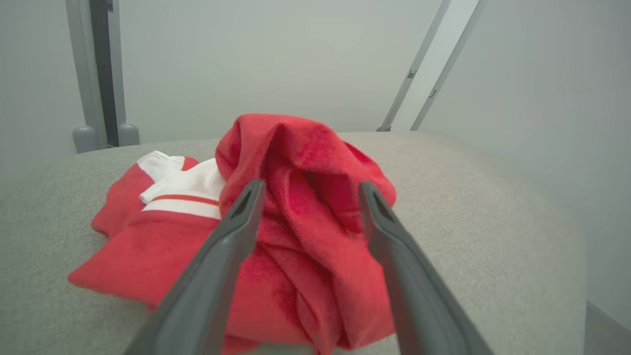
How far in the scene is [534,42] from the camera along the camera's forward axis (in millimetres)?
662

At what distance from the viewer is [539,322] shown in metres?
0.25

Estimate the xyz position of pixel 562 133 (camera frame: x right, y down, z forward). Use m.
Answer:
(0.679, -0.115, 0.624)

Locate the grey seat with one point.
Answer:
(468, 196)

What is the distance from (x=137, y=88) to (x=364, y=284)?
606mm

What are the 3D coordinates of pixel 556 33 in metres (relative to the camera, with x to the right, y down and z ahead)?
(0.658, -0.386, 0.609)

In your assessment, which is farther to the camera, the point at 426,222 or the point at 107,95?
the point at 107,95

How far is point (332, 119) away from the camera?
943 millimetres

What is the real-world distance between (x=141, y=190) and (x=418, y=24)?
1.09 meters

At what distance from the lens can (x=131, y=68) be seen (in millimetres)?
478

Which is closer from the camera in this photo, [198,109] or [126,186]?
[126,186]

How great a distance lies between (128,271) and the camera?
0.395 ft

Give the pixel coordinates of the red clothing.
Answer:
(296,147)

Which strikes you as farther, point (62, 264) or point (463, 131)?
point (463, 131)

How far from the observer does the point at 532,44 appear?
668 mm

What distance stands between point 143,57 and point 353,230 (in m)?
0.57

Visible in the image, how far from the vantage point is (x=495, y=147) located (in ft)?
2.48

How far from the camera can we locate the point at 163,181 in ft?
0.56

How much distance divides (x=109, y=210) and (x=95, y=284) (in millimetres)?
78
